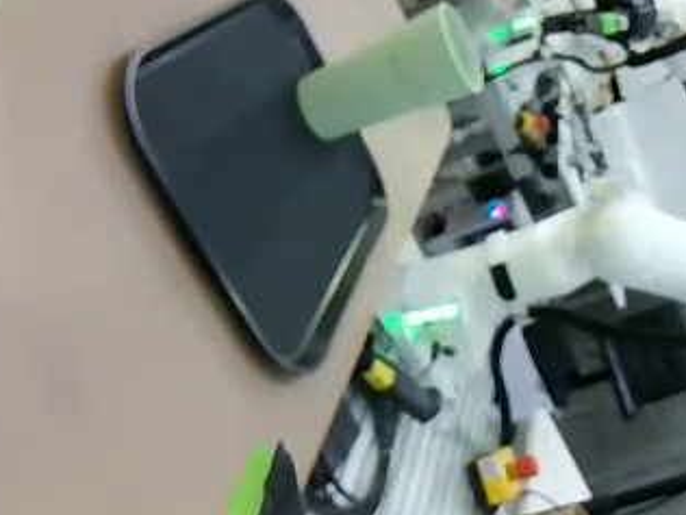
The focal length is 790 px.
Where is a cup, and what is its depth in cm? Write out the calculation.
Position in the image: (426, 64)
Opposite edges: (377, 42), (401, 114)
Apparent size = sqrt((401 - 377)^2 + (114 - 42)^2) = 76 px
True size ≈ 6.9 cm
Depth = focal length * true size / apparent size = 790 * 6.9 / 76 = 71.7 cm
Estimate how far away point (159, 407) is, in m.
0.423
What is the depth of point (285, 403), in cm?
54.4
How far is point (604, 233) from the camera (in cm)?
101.8
